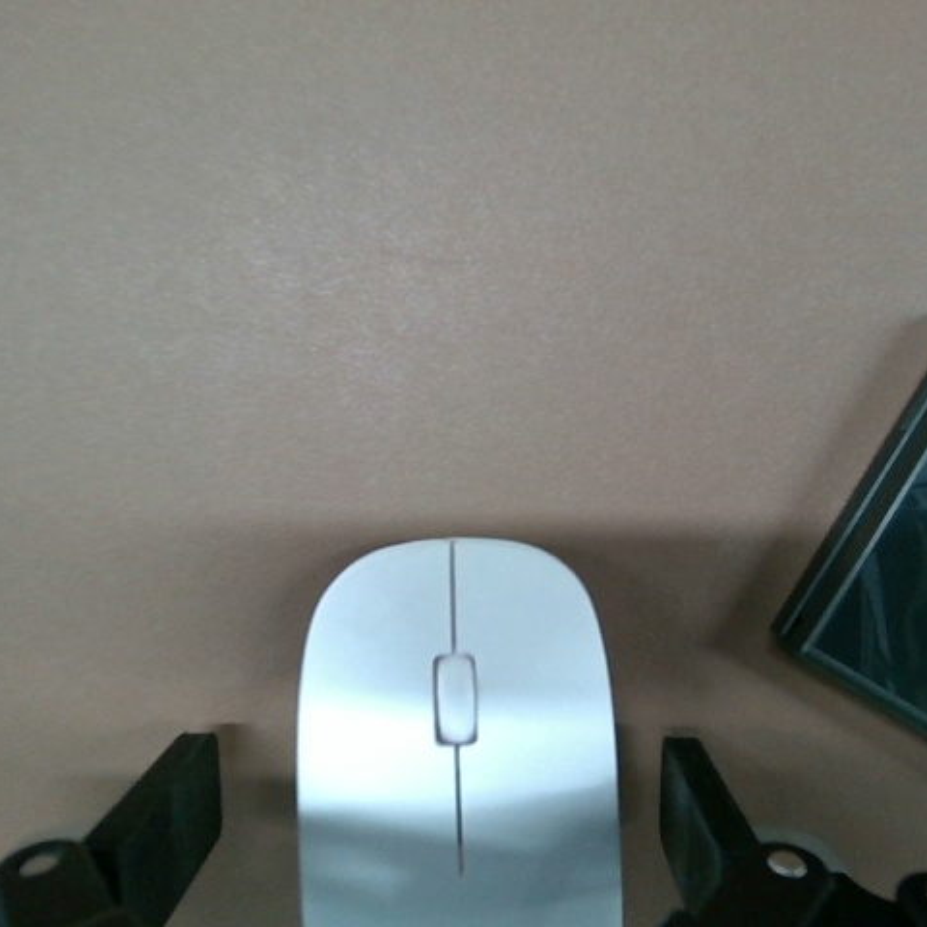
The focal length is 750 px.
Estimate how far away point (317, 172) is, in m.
0.145
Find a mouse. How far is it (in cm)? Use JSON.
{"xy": [454, 781], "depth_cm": 13.1}
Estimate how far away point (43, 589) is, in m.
0.149
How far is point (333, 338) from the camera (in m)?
0.147
